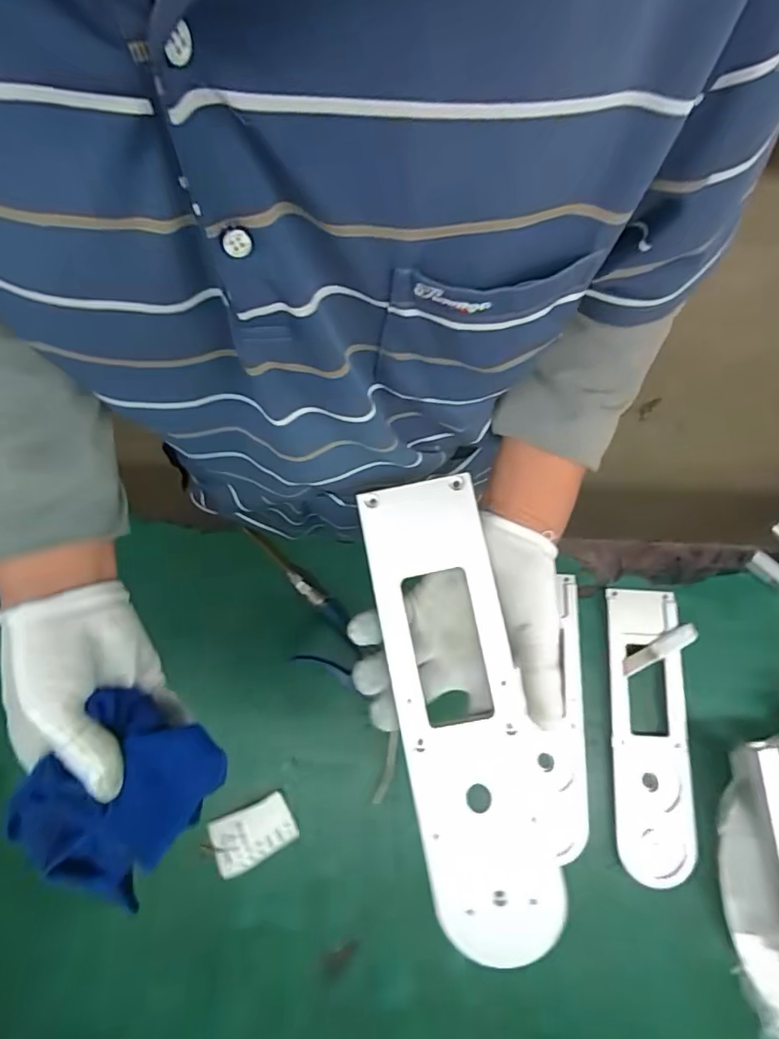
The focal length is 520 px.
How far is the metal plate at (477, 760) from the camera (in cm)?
34.1
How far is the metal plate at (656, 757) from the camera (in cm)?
58.9
